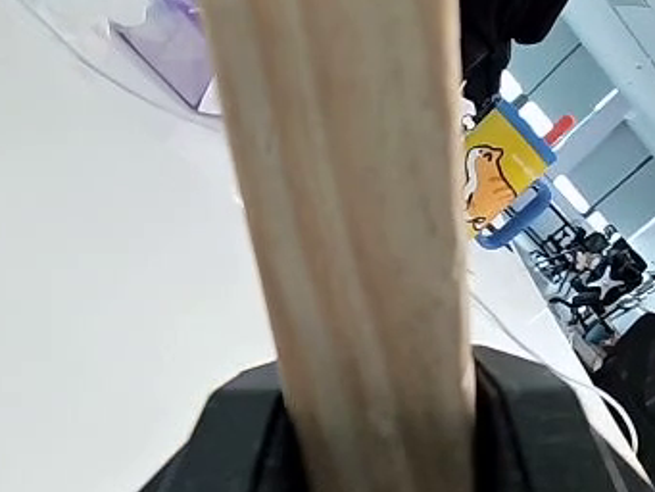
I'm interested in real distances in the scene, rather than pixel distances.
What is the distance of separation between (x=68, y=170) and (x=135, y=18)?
0.233 meters

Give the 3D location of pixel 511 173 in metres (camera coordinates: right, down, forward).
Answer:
(0.189, -0.073, 0.593)

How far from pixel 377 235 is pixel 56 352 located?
0.202 metres

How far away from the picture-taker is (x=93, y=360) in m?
0.240

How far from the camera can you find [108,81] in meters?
0.436

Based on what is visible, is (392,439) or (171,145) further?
(171,145)

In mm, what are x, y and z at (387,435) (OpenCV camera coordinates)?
(7, 23, 68)

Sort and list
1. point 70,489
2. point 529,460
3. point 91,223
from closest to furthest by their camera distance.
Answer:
point 529,460, point 70,489, point 91,223

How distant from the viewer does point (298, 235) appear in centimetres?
6.6

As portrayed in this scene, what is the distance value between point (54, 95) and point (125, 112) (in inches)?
2.14

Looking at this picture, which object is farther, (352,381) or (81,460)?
(81,460)

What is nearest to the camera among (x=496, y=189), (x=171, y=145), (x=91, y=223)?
(x=91, y=223)

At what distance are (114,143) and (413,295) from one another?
35.3cm

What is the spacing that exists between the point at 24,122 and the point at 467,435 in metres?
0.325

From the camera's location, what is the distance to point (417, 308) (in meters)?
0.065

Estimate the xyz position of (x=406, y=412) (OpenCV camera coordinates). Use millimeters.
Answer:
(9, 20, 67)

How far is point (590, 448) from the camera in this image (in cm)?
6.0

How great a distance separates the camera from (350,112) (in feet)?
0.210

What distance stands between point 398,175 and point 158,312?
9.72 inches

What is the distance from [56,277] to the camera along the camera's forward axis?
26.0cm

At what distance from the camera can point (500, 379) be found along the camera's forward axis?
7.3cm

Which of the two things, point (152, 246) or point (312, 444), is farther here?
point (152, 246)

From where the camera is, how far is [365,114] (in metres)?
0.064
